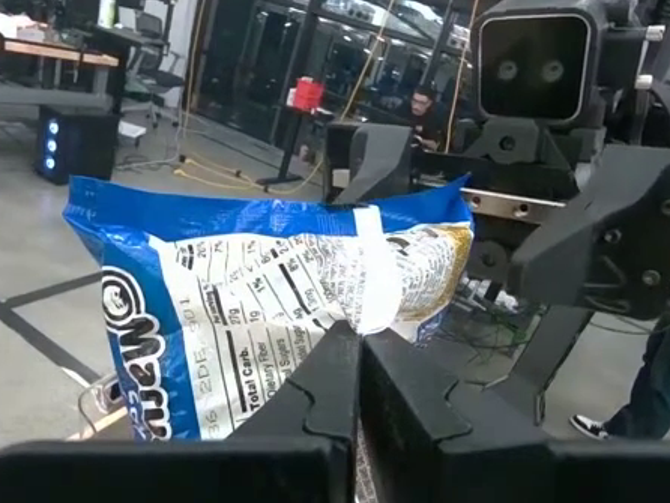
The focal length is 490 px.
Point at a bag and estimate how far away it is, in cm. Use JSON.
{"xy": [269, 305], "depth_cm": 11.8}
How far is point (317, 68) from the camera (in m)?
5.005
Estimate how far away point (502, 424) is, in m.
0.061
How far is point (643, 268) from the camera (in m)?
0.163
